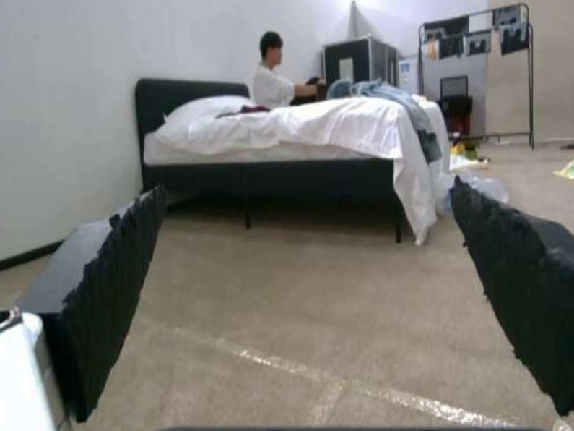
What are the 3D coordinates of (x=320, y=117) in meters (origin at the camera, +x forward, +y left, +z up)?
(1.954, -0.190, 0.412)

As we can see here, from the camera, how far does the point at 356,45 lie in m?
5.552

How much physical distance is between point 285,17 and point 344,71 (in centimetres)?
138.6

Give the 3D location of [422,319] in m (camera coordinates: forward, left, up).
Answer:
(1.156, -0.441, -0.253)

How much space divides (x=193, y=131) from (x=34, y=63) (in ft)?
3.241

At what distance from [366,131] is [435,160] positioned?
433mm

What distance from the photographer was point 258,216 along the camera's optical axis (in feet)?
8.363

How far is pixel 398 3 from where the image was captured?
6367 mm

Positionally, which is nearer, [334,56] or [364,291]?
[364,291]

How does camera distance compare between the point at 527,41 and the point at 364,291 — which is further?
the point at 527,41

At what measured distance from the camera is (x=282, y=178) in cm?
214.2

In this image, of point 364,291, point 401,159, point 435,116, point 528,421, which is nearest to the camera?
point 528,421

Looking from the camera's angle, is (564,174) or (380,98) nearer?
(380,98)

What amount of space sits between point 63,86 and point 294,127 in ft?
5.072

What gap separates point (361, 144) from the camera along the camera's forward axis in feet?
6.040

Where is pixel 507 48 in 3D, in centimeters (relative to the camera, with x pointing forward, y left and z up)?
(455.2, -287.9, 163.5)

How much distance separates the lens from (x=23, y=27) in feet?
6.703

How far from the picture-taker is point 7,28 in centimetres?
197.5

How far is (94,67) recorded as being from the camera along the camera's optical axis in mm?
2422

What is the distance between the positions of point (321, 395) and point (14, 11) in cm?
236.1

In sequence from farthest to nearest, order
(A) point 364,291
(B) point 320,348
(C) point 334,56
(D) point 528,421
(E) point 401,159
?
(C) point 334,56 → (E) point 401,159 → (A) point 364,291 → (B) point 320,348 → (D) point 528,421

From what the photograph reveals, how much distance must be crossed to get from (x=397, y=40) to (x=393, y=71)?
586 mm

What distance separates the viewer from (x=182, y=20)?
3.121m
